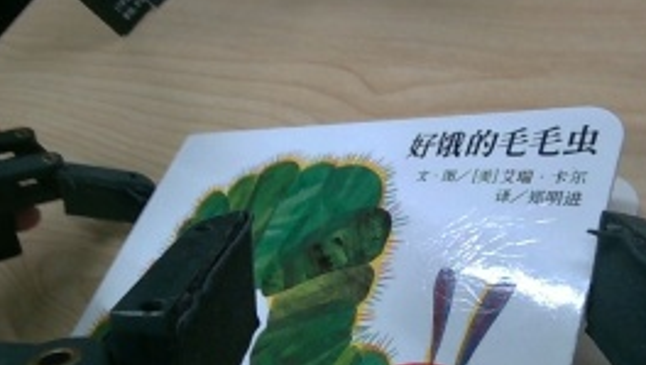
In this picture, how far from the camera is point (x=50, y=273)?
About 0.271 meters.

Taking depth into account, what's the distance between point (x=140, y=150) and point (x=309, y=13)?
About 0.112 meters.

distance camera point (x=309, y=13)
About 0.273 meters.

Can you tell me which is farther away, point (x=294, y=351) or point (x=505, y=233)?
Point (x=294, y=351).

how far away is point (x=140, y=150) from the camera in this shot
About 0.287 meters.

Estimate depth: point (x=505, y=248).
About 0.105 meters.

